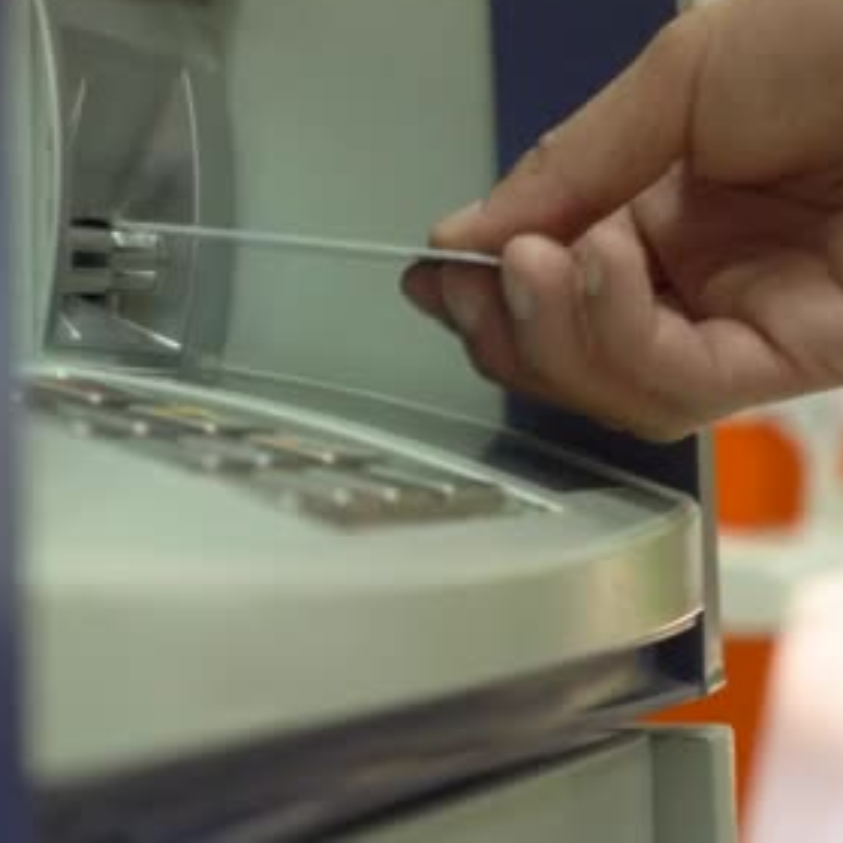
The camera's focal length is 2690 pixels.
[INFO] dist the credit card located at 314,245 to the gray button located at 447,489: 98 mm.
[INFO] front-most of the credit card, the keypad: The keypad.
